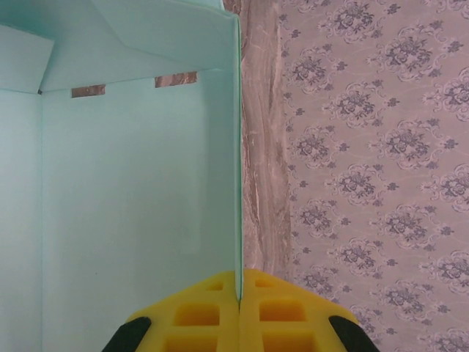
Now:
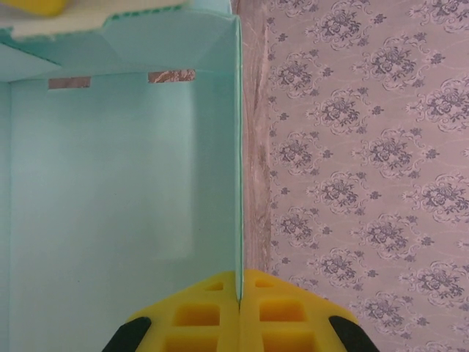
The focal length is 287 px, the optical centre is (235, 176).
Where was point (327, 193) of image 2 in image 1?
[344, 186]
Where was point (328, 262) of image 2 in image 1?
[348, 251]
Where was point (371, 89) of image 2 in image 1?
[386, 81]
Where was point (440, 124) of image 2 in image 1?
[459, 113]
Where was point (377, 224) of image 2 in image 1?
[395, 215]
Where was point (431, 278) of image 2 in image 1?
[451, 267]
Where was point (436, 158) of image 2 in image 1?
[454, 148]
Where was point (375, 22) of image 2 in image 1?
[389, 12]
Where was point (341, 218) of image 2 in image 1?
[359, 209]
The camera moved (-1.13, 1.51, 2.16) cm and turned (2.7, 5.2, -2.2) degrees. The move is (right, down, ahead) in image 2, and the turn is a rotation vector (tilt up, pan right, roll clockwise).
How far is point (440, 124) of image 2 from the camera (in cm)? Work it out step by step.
In image 1: (459, 113)
Lens distortion: small
Corrected for the turn = (459, 113) rotated by (-2.7, -5.2, 2.2) degrees = (420, 138)
Shift in x = 420 - 440 = -20 px
Pixels from centre = 420 - 235 = 185 px
Depth = (focal length * move right - pixels from centre * move ahead) / shift = (287 * (-1.13) - 185 * 2.16) / (-20) = (-324.31 - 399.6) / (-20) = -723.91 / (-20) = 36.2 cm
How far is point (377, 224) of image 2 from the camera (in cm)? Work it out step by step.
In image 1: (395, 215)
Lens distortion: small
Corrected for the turn = (395, 215) rotated by (-2.7, -5.2, 2.2) degrees = (362, 232)
Shift in x = 362 - 377 = -15 px
Pixels from centre = 362 - 235 = 127 px
Depth = (focal length * move right - pixels from centre * move ahead) / shift = (287 * (-1.13) - 127 * 2.16) / (-15) = (-324.31 - 274.32) / (-15) = -598.63 / (-15) = 39.9 cm
